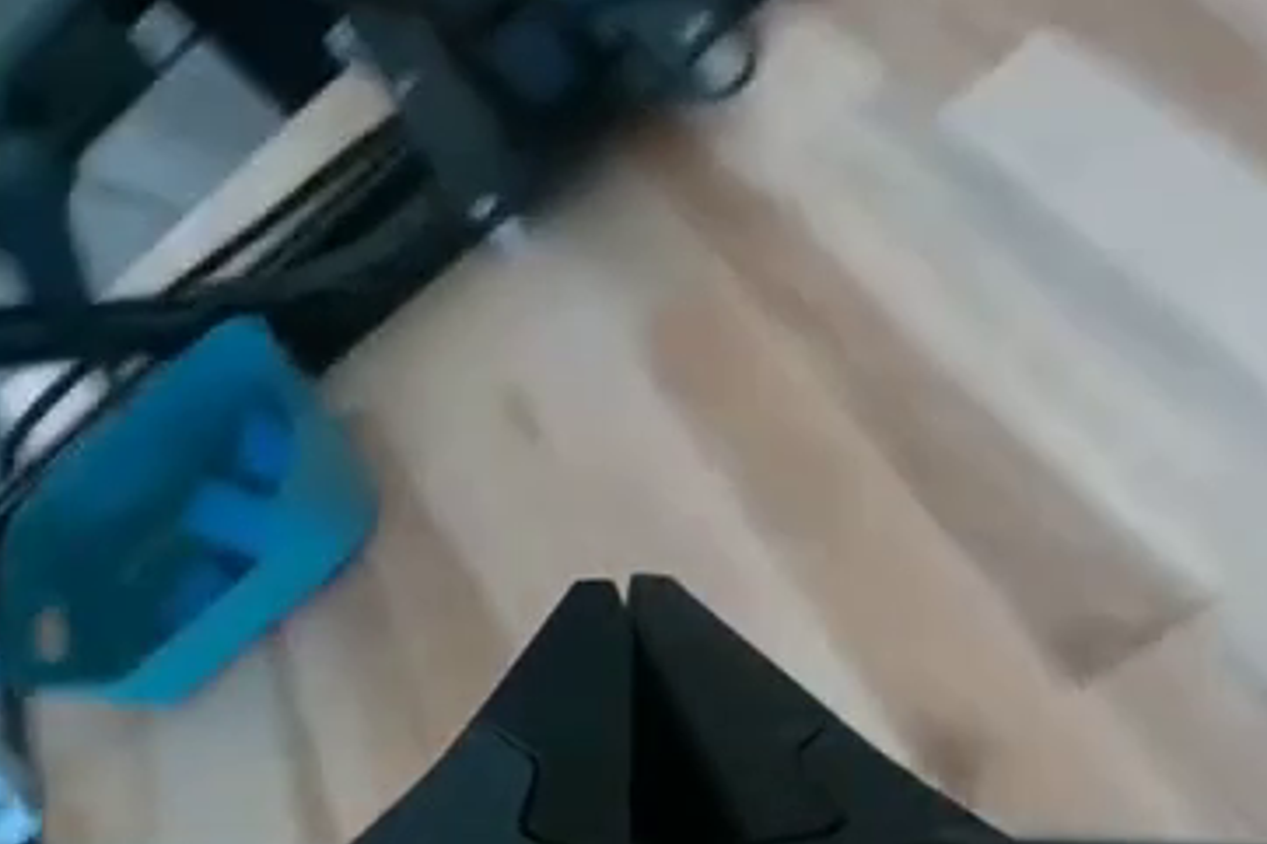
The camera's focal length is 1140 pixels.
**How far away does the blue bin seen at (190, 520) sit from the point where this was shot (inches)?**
I'd say 19.6 in.

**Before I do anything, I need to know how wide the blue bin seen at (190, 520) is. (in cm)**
I'd estimate 16.1 cm.

